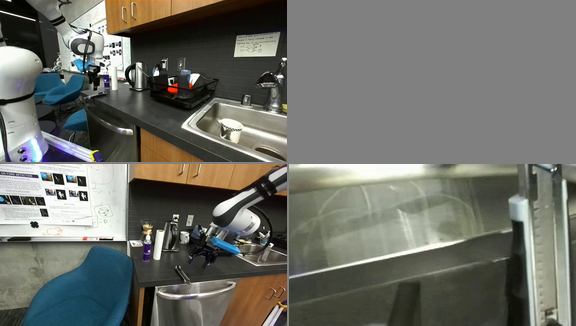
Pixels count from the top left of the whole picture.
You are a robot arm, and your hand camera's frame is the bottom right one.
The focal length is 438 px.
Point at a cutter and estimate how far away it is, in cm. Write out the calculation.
Position in the image: (544, 273)
Edge pixels: (506, 271), (570, 274)
Span in pixels = √((570 − 506)² + (274 − 271)²) = 64 px
True span ≈ 3.6 cm
Distance = focal length × true span ÷ span in pixels = 438 × 3.6 ÷ 64 = 24.6 cm
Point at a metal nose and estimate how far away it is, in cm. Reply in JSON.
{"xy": [543, 165], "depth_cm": 22.4}
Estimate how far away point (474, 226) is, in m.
0.30
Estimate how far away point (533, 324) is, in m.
0.25
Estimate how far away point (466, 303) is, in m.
0.25
